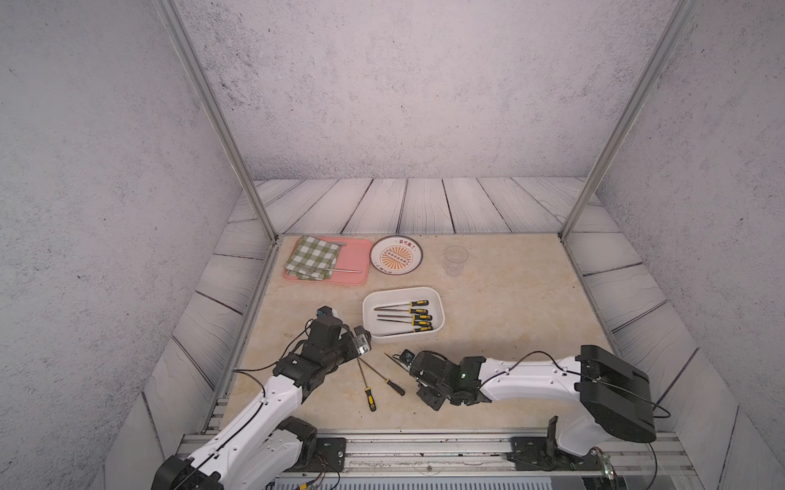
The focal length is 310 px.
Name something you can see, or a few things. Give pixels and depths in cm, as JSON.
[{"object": "green checked cloth", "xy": [312, 258], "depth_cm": 114.7}, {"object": "clear plastic cup", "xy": [455, 256], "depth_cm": 110.7}, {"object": "pink plastic tray", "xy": [354, 261], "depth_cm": 114.2}, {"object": "round patterned plate", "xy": [393, 255], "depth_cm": 116.7}, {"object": "aluminium base rail", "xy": [376, 454], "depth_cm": 75.9}, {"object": "metal rod on tray", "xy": [333, 269], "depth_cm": 112.0}]
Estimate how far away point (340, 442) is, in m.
0.758
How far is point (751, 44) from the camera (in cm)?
59.3
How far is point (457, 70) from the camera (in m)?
0.830
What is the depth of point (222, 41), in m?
0.771
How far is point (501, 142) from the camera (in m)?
0.983
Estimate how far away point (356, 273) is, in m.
1.106
